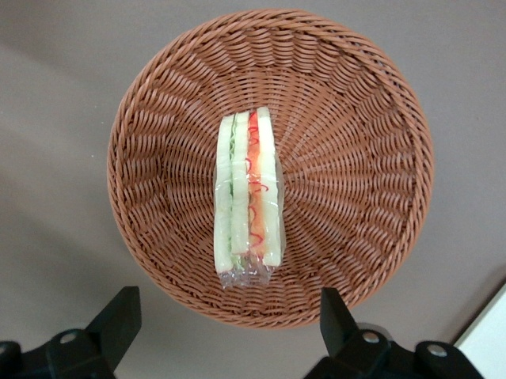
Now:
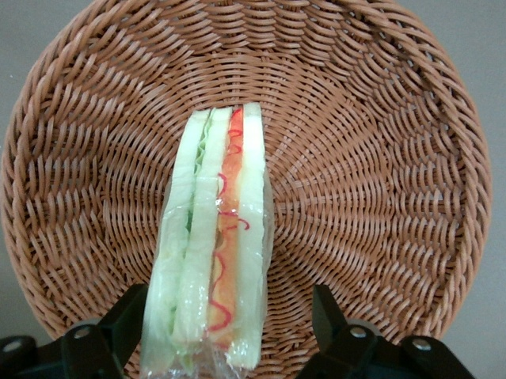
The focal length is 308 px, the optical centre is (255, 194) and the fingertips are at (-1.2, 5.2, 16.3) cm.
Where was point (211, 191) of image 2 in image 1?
[242, 170]
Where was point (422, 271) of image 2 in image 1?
[394, 211]
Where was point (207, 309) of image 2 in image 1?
[249, 236]
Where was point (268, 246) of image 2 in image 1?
[280, 199]
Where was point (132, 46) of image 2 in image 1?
[179, 78]
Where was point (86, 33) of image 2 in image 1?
[152, 78]
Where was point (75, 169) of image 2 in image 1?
[148, 165]
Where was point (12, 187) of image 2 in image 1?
[115, 181]
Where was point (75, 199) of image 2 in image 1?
[150, 186]
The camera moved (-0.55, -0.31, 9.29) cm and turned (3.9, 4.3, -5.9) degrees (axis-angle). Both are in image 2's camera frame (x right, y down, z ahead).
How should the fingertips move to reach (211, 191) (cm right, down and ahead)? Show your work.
Match in image 1: (242, 170)
Lens distortion: small
With the camera's turn undone = (242, 170) rotated by (-3.9, -4.3, 5.9) degrees = (220, 189)
Shift in x = 220 - 211 = 9 px, too small to triangulate
Estimated depth ≈ 15.3 cm
Right of the camera = (x - centre x) · depth / focal length = (211 - 255) · 15.3 / 308 = -2.2 cm
Down from the camera = (y - centre y) · depth / focal length = (191 - 194) · 15.3 / 308 = -0.1 cm
From the fingertips = (right, down, depth) - fingertips = (-2.2, -0.1, 15.3) - (-1.2, 5.2, 16.3) = (-1.0, -5.3, -1.0) cm
Between the fingers? no
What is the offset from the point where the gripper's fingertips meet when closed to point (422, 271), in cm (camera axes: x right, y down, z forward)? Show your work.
Match in image 1: (394, 211)
Lens distortion: small
With the camera's turn undone = (394, 211) rotated by (-3.9, -4.3, 5.9) degrees = (365, 244)
Shift in x = 365 - 422 = -57 px
Pixels from centre = 365 - 255 = 110 px
Depth = (focal length · move right - pixels from centre · move ahead) / shift = (308 · (-0.55) - 110 · 9.29) / (-57) = (-169.4 - 1021.9) / (-57) = -1191.3 / (-57) = 20.9 cm
Right of the camera = (x - centre x) · depth / focal length = (422 - 255) · 20.9 / 308 = 11.3 cm
Down from the camera = (y - centre y) · depth / focal length = (271 - 194) · 20.9 / 308 = 5.2 cm
From the fingertips = (right, down, depth) - fingertips = (11.3, 5.2, 20.9) - (-1.2, 5.2, 16.3) = (12.5, 0.0, 4.6) cm
Between the fingers? no
